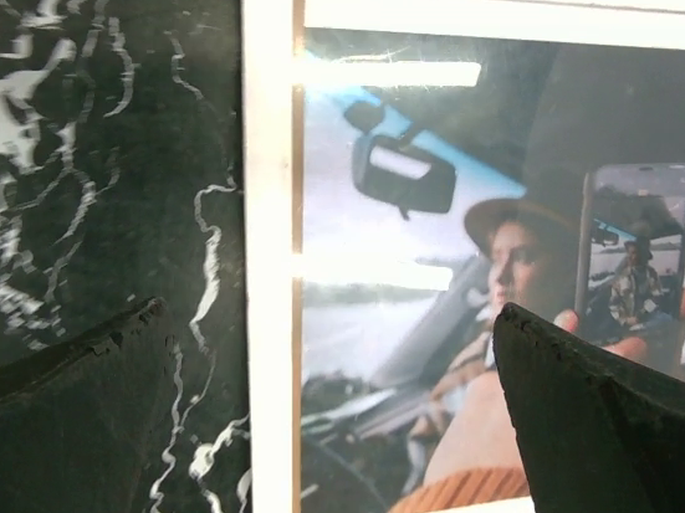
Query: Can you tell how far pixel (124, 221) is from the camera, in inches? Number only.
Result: 9.6
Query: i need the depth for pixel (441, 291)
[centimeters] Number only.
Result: 28.3
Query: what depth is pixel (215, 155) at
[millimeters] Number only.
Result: 245
